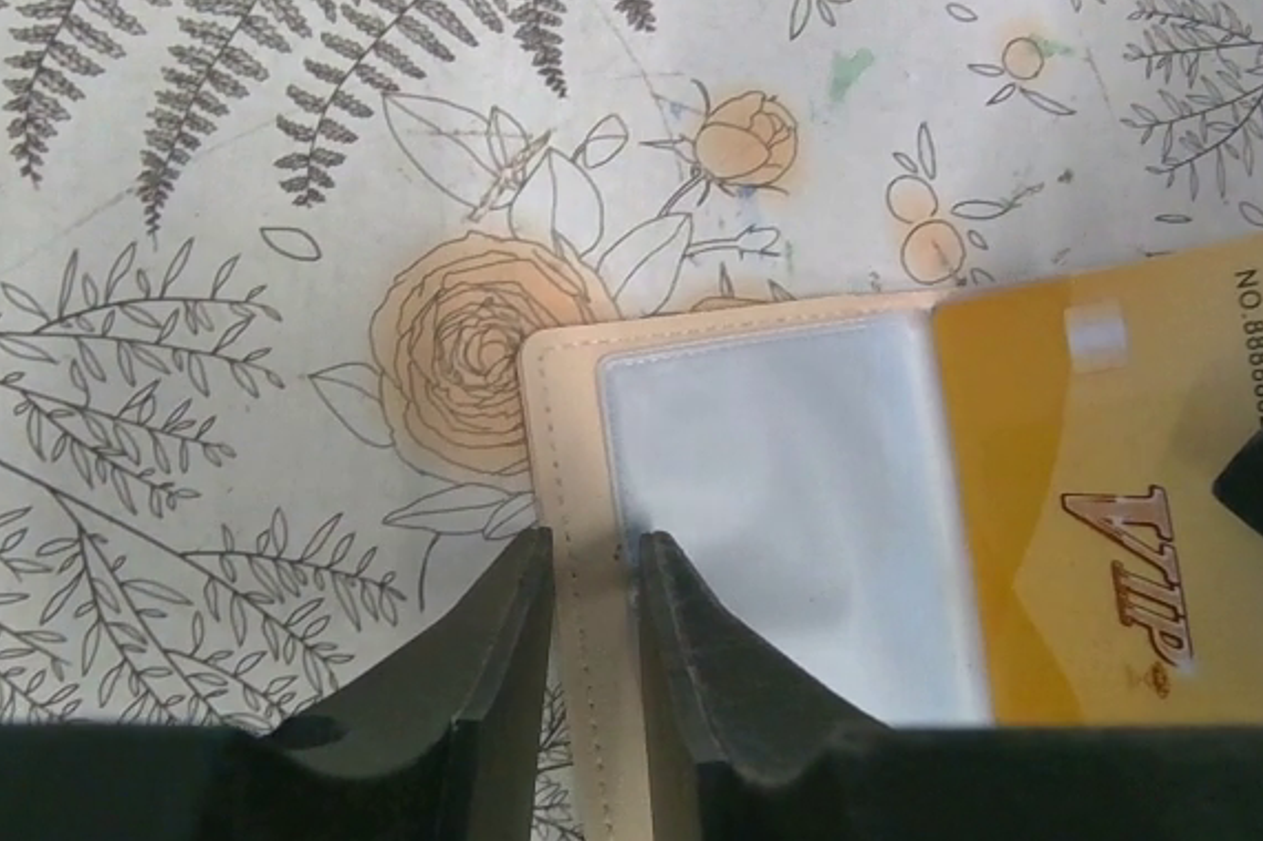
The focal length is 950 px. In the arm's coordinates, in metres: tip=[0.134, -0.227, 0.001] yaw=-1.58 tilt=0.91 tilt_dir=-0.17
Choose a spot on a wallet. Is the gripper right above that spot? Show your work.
Wallet: at (921, 463)
Spot straight below the gripper: (592, 551)
Offset right in the picture ~ 0.058 m
Offset up in the picture ~ 0.015 m
Picture right, in the arm's axes = (cos(yaw), sin(yaw)) = (cos(-1.58), sin(-1.58)) = (-0.009, -1.000)
Picture up, in the arm's axes = (-sin(yaw), cos(yaw)) = (1.000, -0.009)
Move = offset right * picture right + offset up * picture up = 0.058 * (-0.009, -1.000) + 0.015 * (1.000, -0.009) = (0.014, -0.058) m
Goal = tip + move = (0.134, -0.227) + (0.014, -0.058) = (0.148, -0.285) m
Distance to move = sqrt(0.014**2 + (-0.058)**2) = 0.060 m
Lined up (within 0.02 m)? 0.060 >= 0.02, so no
